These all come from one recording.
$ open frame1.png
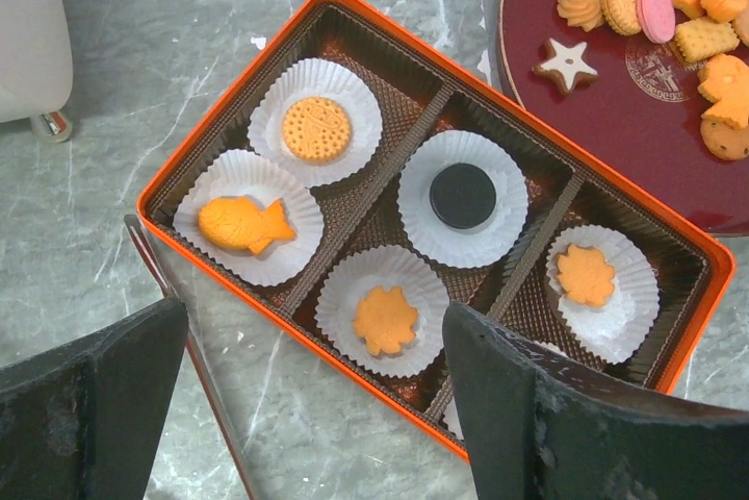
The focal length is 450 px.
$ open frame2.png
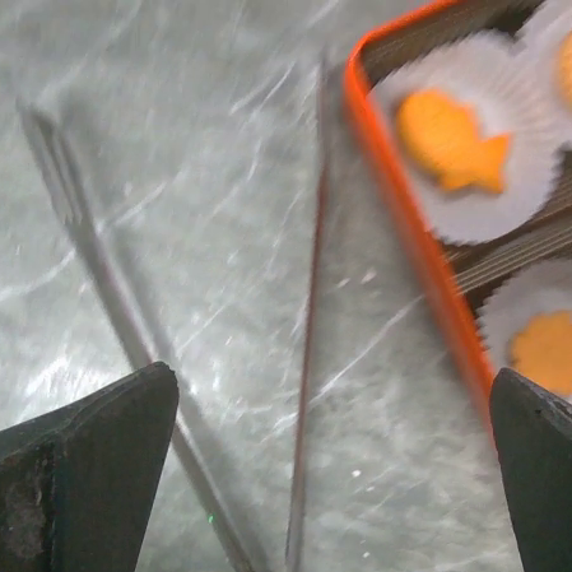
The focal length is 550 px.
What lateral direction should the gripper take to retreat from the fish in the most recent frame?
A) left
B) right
A)
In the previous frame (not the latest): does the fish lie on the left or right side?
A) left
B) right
A)
